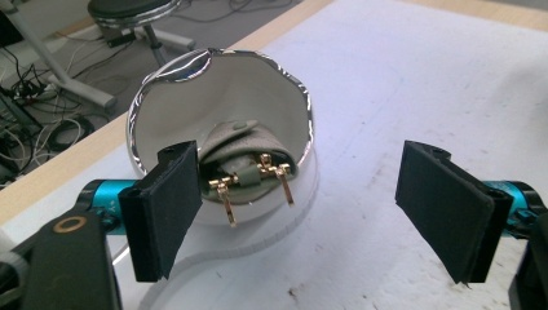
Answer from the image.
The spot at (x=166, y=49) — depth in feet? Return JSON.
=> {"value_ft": 5.3}
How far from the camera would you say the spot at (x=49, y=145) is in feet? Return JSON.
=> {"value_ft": 4.0}
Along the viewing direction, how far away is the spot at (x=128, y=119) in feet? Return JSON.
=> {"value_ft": 0.6}
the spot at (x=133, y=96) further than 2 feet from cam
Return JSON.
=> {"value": true}
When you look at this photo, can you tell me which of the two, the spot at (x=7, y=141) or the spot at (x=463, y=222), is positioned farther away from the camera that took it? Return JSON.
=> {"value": "spot at (x=7, y=141)"}
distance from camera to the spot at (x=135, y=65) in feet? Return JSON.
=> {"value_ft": 5.3}
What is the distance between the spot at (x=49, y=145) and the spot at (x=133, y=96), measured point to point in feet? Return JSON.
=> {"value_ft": 1.4}
